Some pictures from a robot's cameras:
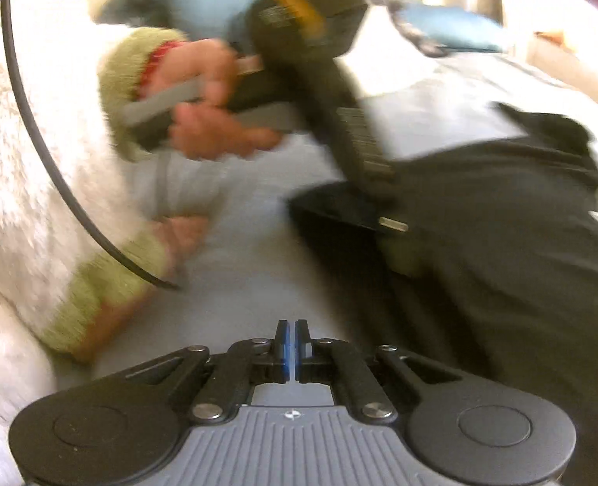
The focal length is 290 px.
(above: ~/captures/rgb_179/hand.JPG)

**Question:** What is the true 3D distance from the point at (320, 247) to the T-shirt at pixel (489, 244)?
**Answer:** 141 mm

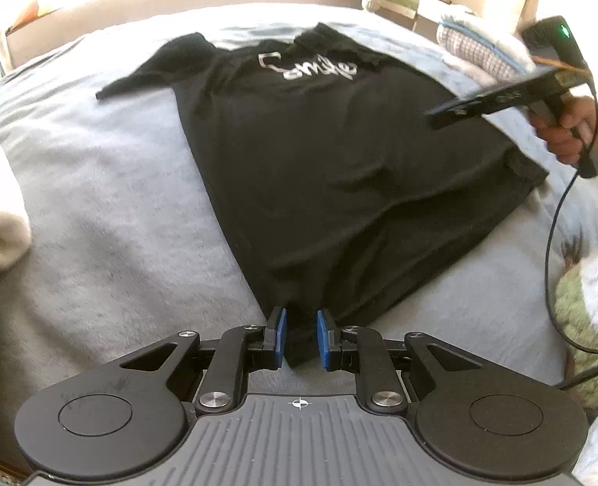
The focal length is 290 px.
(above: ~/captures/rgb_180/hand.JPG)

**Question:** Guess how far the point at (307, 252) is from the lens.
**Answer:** 199 mm

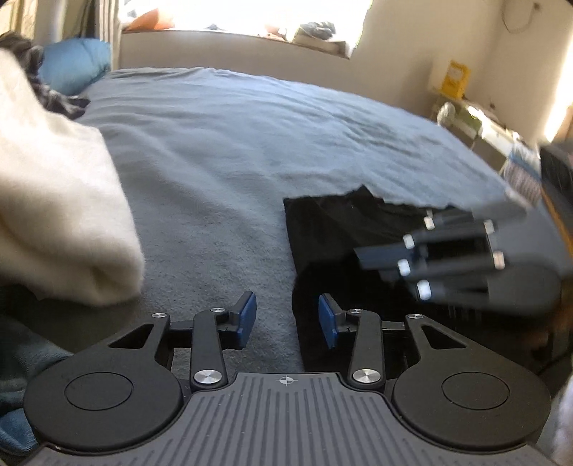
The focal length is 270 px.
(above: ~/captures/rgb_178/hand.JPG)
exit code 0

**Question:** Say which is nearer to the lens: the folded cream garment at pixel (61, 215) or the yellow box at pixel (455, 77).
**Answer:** the folded cream garment

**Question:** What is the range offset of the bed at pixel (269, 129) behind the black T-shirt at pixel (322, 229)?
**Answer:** 167 mm

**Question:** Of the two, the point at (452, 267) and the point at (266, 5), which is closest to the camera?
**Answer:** the point at (452, 267)

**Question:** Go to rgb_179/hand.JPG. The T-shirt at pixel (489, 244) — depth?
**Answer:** 202 mm

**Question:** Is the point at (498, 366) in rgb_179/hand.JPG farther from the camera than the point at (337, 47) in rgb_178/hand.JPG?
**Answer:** no

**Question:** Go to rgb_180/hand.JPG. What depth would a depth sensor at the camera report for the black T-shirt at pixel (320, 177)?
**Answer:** 242 mm

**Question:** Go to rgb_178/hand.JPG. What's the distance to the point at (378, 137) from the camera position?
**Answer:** 547 mm

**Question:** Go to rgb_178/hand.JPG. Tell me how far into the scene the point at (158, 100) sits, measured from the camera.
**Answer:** 445 mm

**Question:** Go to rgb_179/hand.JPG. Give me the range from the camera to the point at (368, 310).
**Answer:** 186 mm

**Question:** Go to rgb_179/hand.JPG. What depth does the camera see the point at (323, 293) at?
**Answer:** 200 mm

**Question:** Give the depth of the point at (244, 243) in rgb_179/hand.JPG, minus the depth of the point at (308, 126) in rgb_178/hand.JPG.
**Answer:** -236 mm

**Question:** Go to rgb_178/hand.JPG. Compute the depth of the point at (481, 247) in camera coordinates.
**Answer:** 141 mm

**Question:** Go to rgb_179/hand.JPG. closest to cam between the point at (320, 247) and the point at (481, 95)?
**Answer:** the point at (320, 247)

